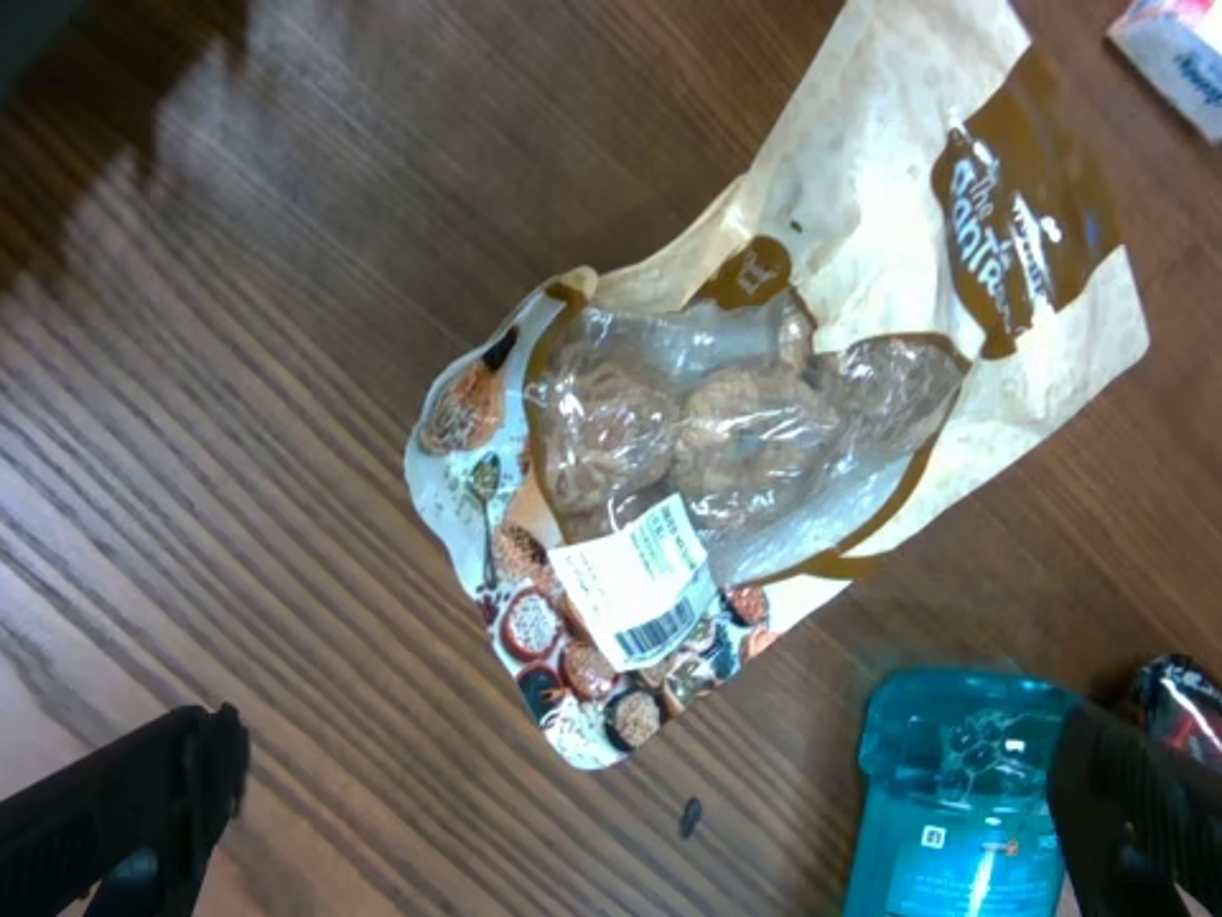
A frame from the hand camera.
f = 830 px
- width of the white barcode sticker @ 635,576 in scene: 3.7 cm.
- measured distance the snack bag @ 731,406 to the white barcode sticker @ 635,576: 5.1 cm.
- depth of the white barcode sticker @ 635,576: 21.9 cm.
